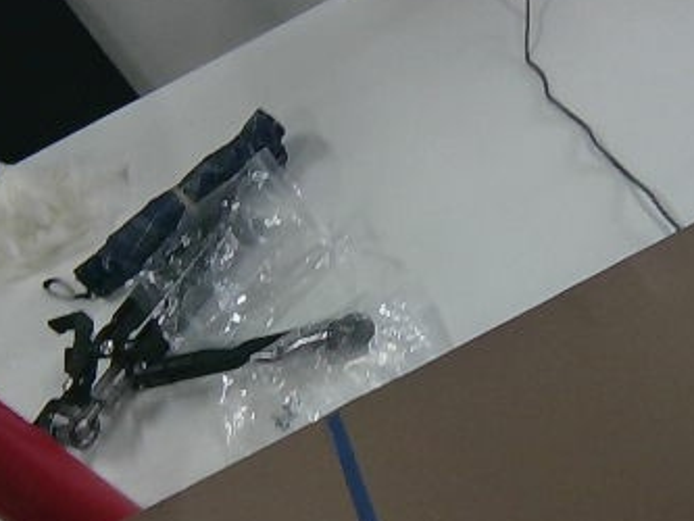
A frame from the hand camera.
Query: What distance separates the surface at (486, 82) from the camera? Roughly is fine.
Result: Around 83 cm.
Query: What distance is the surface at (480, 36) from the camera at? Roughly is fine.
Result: Around 87 cm.
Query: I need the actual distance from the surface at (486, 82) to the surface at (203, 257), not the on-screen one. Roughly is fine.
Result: Around 28 cm.
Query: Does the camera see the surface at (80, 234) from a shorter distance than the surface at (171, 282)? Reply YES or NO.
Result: NO.
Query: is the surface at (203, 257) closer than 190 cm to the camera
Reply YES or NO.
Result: YES.
